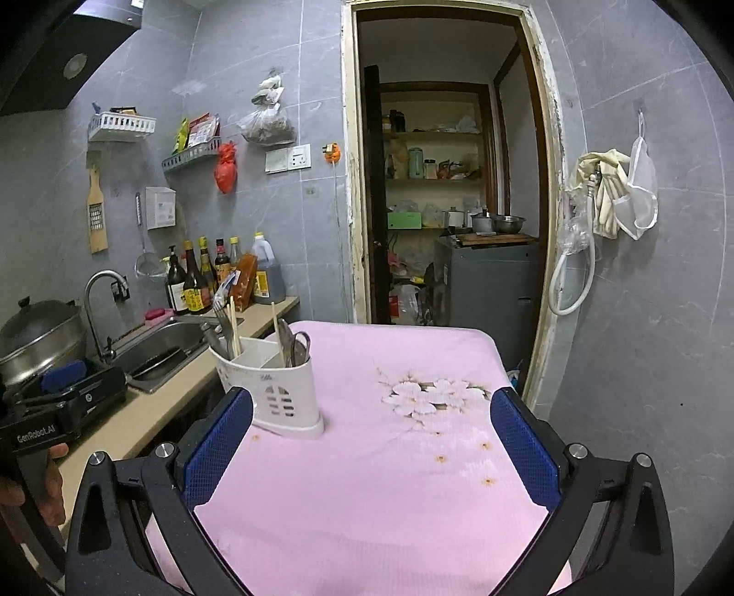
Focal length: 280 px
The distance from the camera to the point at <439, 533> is 8.8 inches.
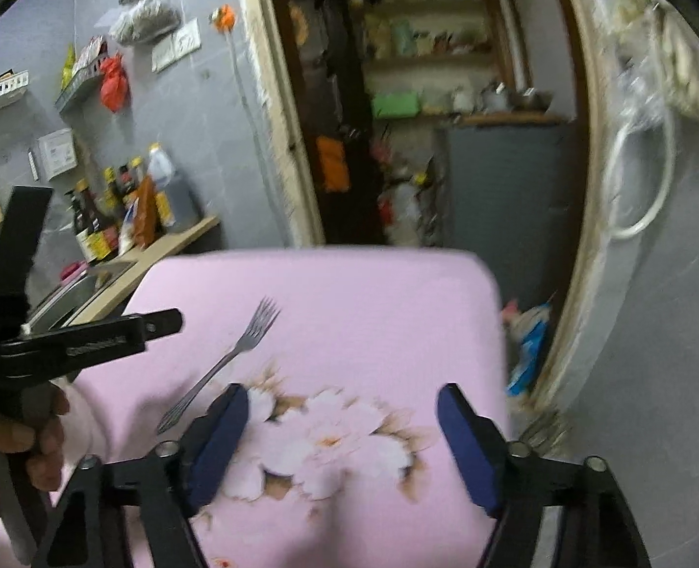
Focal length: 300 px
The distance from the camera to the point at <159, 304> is 14.0 inches.
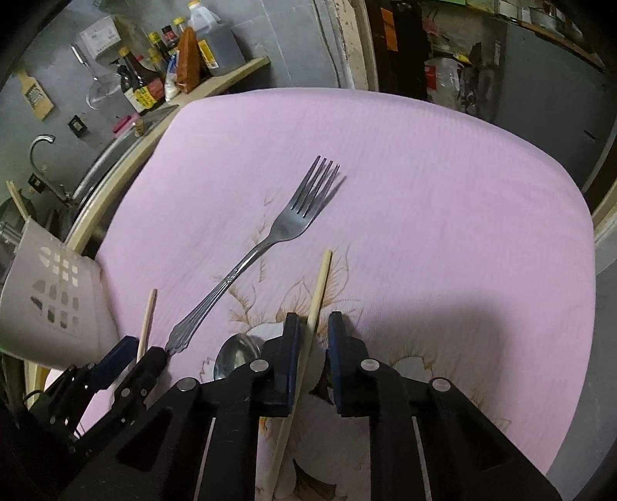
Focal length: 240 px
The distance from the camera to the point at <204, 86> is 16.6 inches.
